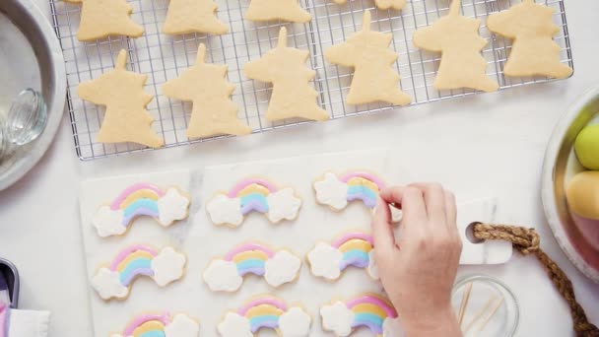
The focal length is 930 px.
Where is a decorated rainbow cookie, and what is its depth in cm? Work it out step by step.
Location: (141, 207)
Endpoints: (92, 220), (188, 197)
Size in pixels = √((188 - 92)² + (220 - 197)²) = 99 px
True size ≈ 9.3 cm
Depth = focal length × true size / size in pixels = 930 × 9.3 / 99 = 87.4 cm
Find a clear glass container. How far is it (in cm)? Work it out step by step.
Location: (26, 117)
Endpoints: (17, 145), (35, 91)
Size in pixels = √((35 - 17)² + (145 - 91)²) = 57 px
True size ≈ 5.3 cm
Depth = focal length × true size / size in pixels = 930 × 5.3 / 57 = 86.5 cm
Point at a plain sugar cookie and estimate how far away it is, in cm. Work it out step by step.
Location: (122, 105)
Endpoints: (106, 72), (143, 144)
Size in pixels = √((143 - 106)² + (144 - 72)²) = 81 px
True size ≈ 7.5 cm
Depth = focal length × true size / size in pixels = 930 × 7.5 / 81 = 86.1 cm
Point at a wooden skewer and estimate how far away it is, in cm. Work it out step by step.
Location: (464, 303)
Endpoints: (460, 327), (470, 282)
Size in pixels = √((470 - 460)² + (327 - 282)²) = 46 px
True size ≈ 4.4 cm
Depth = focal length × true size / size in pixels = 930 × 4.4 / 46 = 89.0 cm
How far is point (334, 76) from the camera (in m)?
0.884
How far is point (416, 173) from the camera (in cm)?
88.8
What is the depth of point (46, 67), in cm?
86.7
